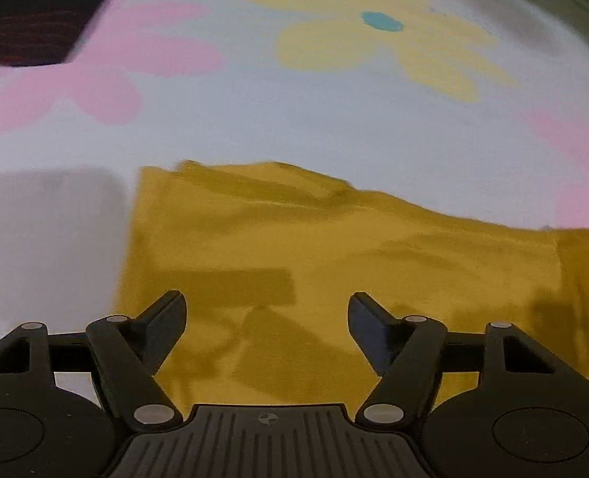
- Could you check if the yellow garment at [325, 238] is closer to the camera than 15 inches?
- Yep
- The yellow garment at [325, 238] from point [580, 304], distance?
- 8.3 inches
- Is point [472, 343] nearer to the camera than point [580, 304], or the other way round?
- Point [472, 343]
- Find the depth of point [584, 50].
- 19.1 inches
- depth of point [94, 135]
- 9.7 inches
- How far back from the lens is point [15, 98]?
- 9.9 inches
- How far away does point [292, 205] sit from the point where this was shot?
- 9.6 inches
